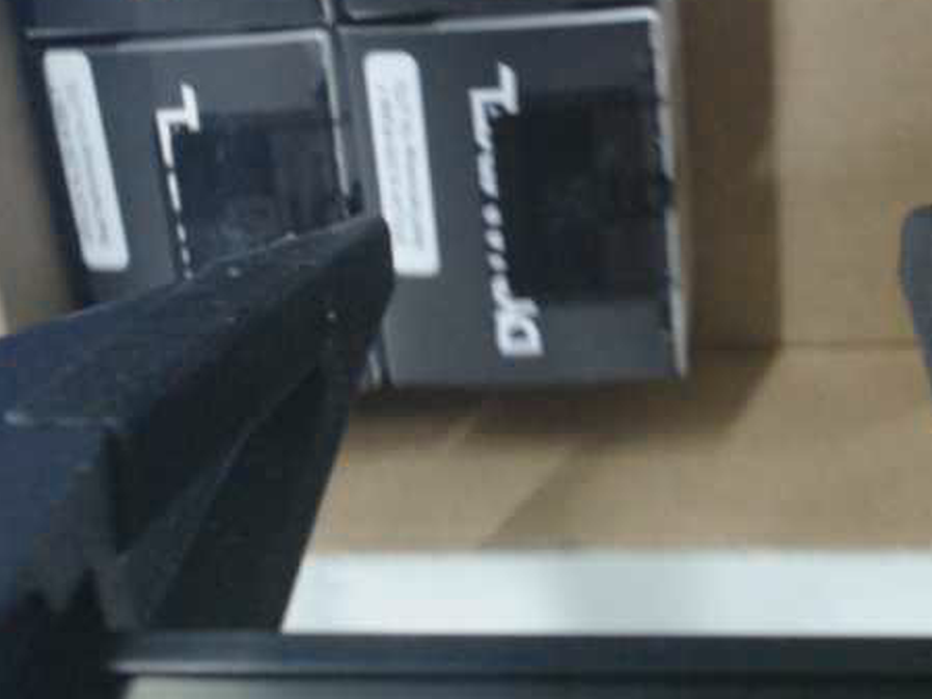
Q1. What depth does the camera see the box at 515,150 at? Tell me briefly.
A1. Close to 0.205 meters.

Q2. How wide is the box at 515,150 from the gripper's point of view? Tell me briefly.
A2. Best guess: 0.045 meters.

